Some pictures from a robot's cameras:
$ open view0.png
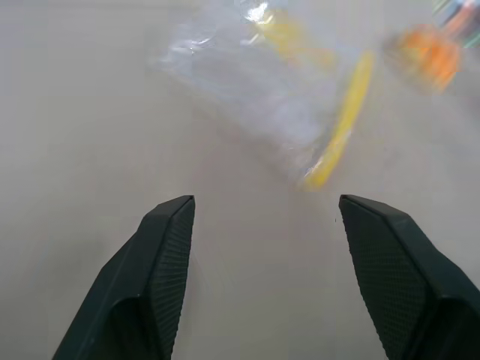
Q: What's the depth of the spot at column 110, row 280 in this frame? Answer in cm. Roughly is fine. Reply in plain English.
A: About 6cm from the camera.
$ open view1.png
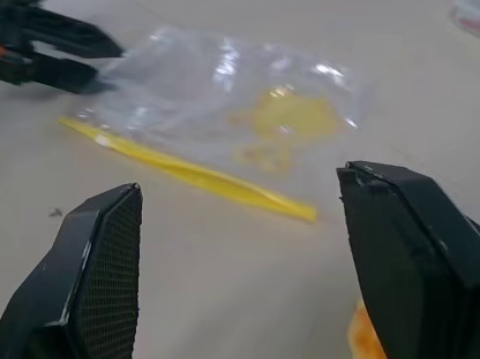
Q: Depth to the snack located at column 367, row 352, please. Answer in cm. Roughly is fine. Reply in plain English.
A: Around 20cm.
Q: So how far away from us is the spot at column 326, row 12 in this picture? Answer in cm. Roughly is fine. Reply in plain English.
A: The camera is 48cm from the spot at column 326, row 12.
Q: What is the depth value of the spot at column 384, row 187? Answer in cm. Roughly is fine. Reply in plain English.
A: Approximately 8cm.
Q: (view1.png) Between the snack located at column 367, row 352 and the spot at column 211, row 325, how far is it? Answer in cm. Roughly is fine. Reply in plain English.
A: My estimate is 8cm.
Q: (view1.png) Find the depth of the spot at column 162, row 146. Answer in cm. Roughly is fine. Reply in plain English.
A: 34cm.
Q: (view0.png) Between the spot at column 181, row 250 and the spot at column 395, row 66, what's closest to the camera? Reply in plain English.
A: That's the spot at column 181, row 250.
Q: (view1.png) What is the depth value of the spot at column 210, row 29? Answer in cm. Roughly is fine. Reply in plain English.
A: I'd estimate 44cm.
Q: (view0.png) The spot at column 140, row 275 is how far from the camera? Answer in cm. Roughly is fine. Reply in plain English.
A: 6cm from the camera.
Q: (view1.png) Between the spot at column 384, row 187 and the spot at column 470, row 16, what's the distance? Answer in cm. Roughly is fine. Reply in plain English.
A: I get 45cm.
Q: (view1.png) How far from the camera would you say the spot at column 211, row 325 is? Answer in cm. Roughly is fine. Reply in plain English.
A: It's about 25cm away.
